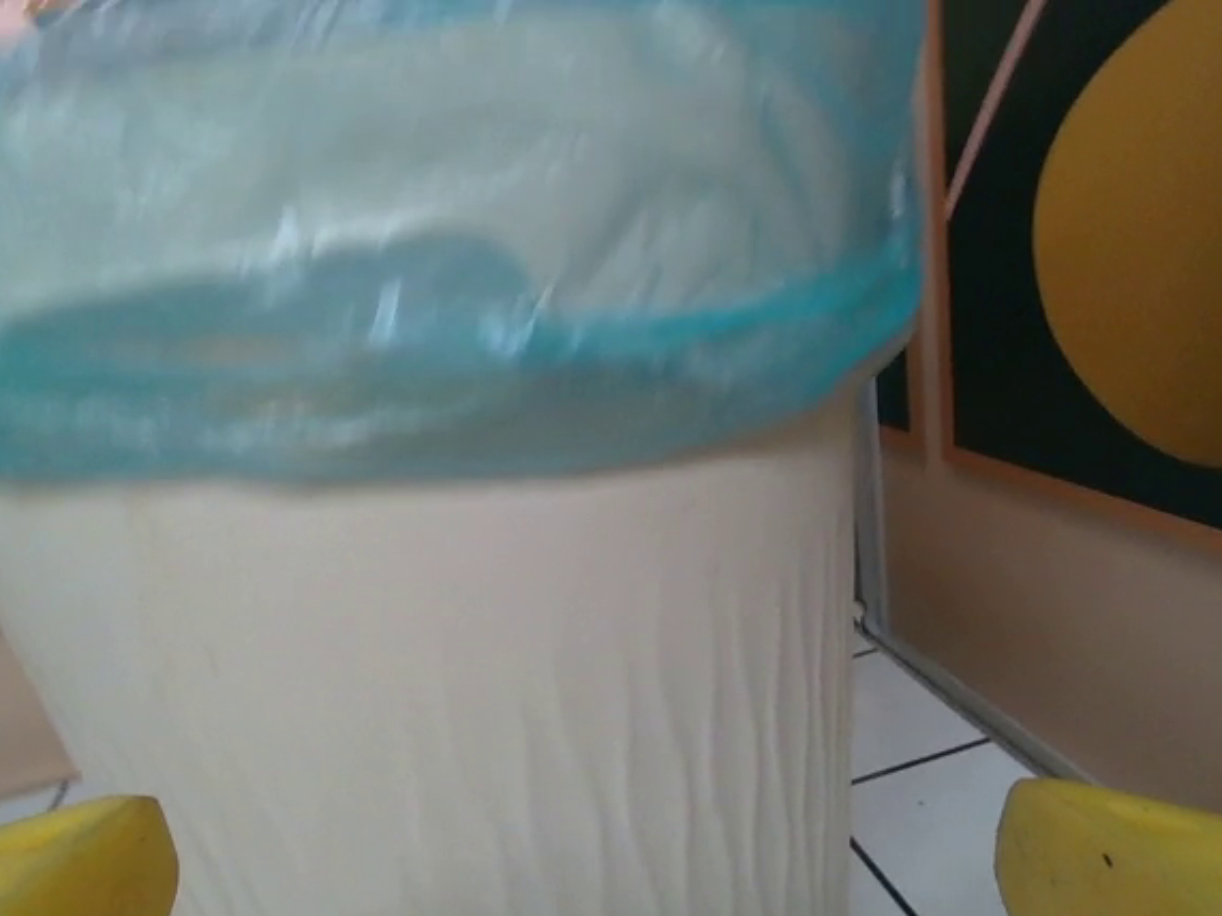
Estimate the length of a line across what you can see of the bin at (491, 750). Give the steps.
True span ~ 18.2 cm
Opposite edges: (52, 714), (846, 714)
Span in pixels = 846 - 52 = 794 px
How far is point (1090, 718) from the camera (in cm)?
42.0
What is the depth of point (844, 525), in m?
0.199
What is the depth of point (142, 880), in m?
0.088
